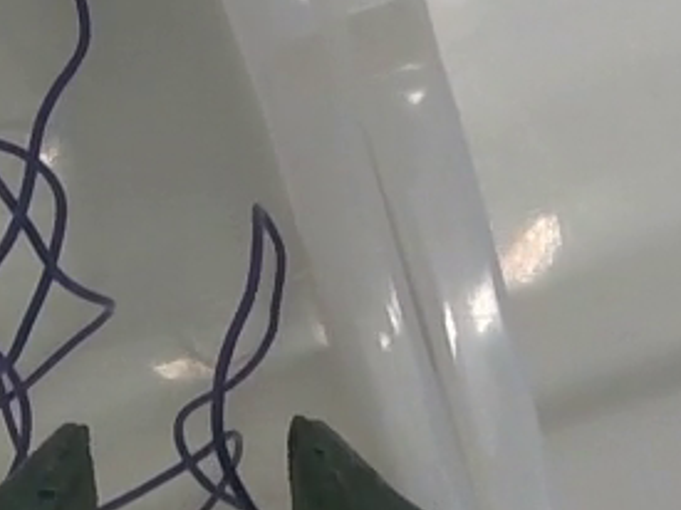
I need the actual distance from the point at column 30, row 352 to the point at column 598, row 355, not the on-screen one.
Roughly 119 millimeters in a straight line.
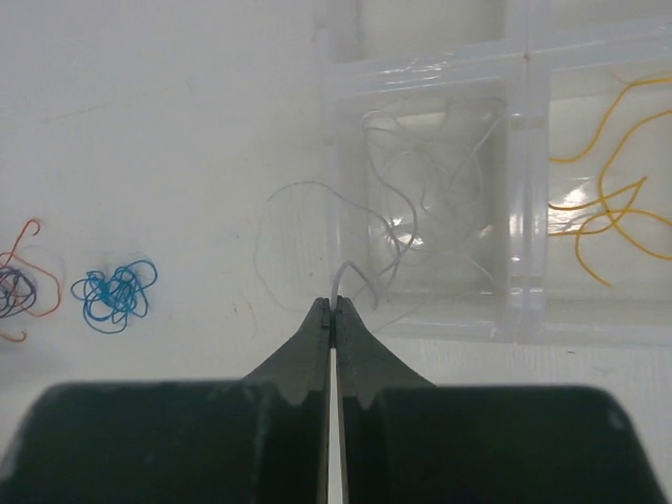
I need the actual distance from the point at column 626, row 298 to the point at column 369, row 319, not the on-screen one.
Roughly 188 millimeters in a straight line.
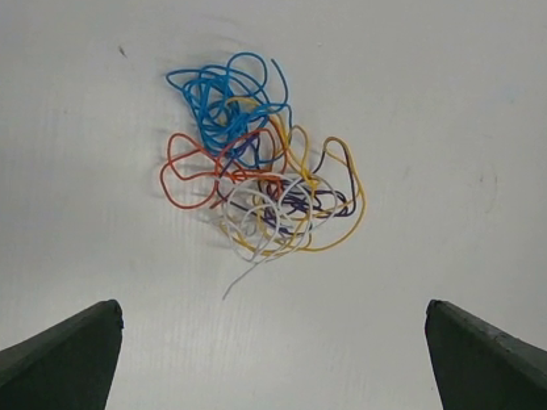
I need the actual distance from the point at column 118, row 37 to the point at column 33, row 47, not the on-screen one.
Roughly 49 millimeters in a straight line.
